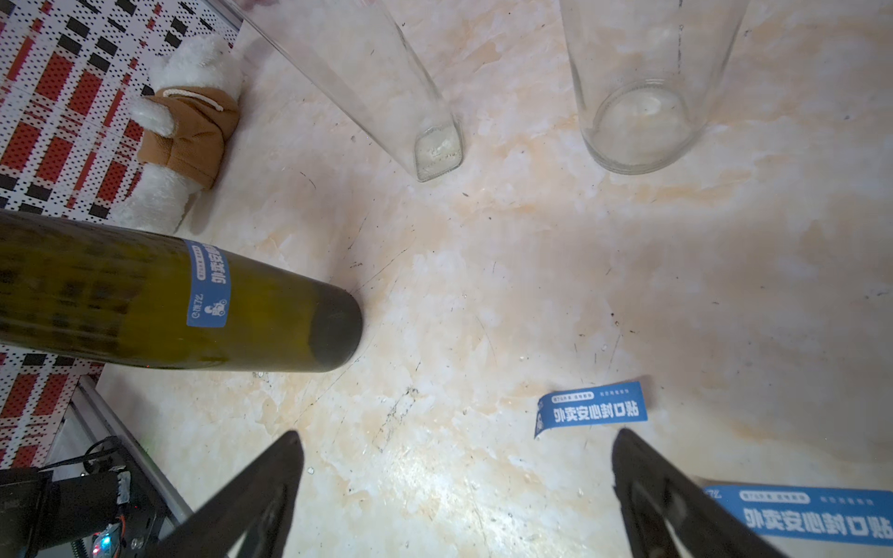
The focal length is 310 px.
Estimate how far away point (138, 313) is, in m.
0.164
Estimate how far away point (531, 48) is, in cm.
28.9
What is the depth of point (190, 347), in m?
0.185
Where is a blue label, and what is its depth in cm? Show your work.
Pixel: (208, 284)
Opposite edges: (206, 245), (209, 327)
Size in pixels = √((209 − 206)² + (327 − 245)²) = 82 px
Actual size ≈ 5.1 cm
Depth = focal length × actual size / size in pixels = 310 × 5.1 / 82 = 19.3 cm
